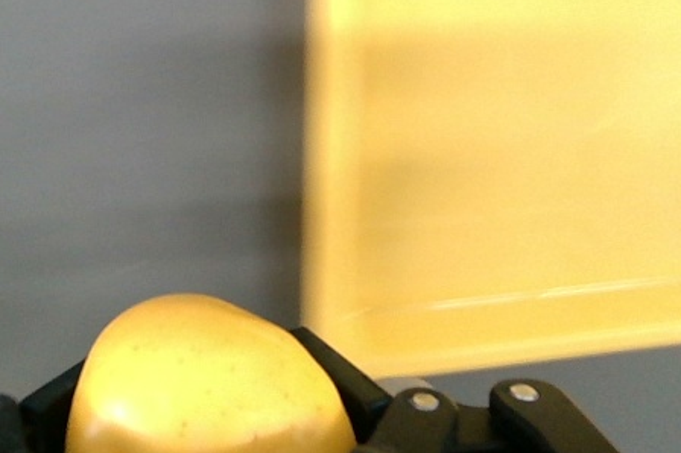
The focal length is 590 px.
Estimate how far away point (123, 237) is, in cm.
30.5
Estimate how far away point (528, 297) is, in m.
0.345
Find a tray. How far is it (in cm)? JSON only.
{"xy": [523, 73], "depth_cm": 29.8}
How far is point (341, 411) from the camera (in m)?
0.110
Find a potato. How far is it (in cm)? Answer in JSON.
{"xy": [202, 405], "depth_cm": 9.9}
